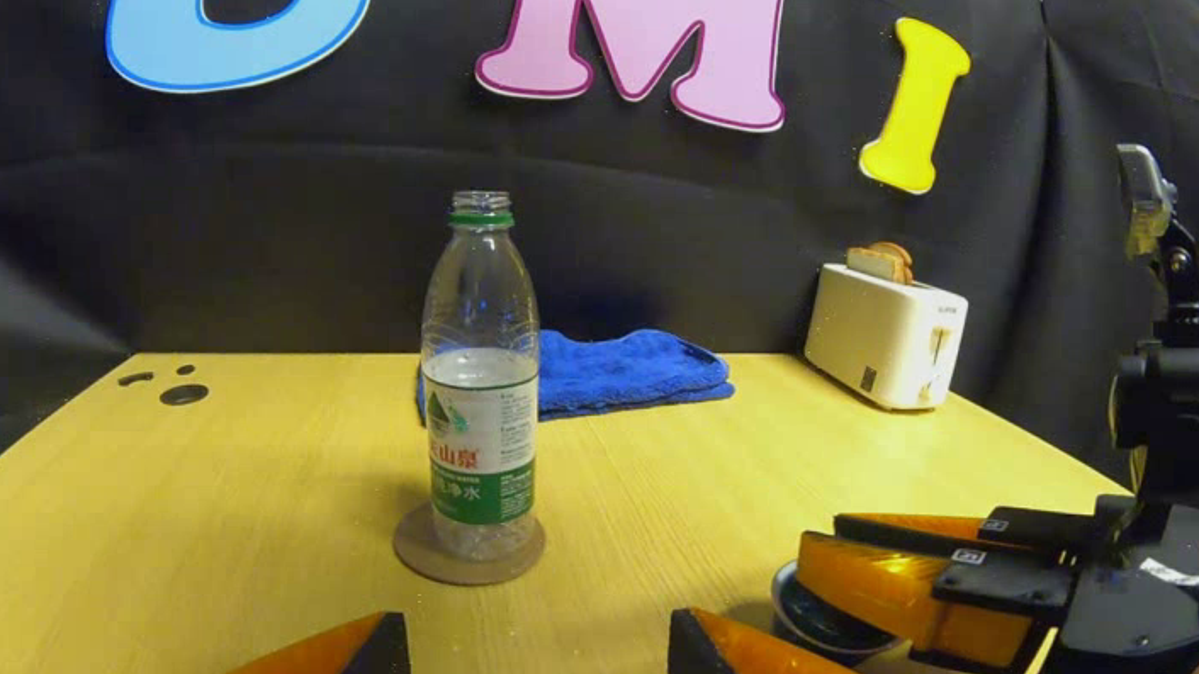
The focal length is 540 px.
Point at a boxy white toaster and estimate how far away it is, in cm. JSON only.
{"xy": [883, 340], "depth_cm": 54.7}
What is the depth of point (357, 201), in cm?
55.6
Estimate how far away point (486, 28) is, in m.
0.46
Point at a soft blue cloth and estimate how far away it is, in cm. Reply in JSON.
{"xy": [641, 369], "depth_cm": 61.3}
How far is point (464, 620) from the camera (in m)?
0.28
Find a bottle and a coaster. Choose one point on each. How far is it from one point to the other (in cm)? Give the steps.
Bottle: pixel (476, 326), depth ≈ 26.1 cm
Coaster: pixel (430, 561), depth ≈ 32.2 cm
Gap in the image plane ≈ 16.5 cm
Depth gap = 32.2 − 26.1 = 6.1 cm
Total distance = √(gap in the image plane² + depth gap²) = √(16.5² + 6.1²) = 17.6 cm
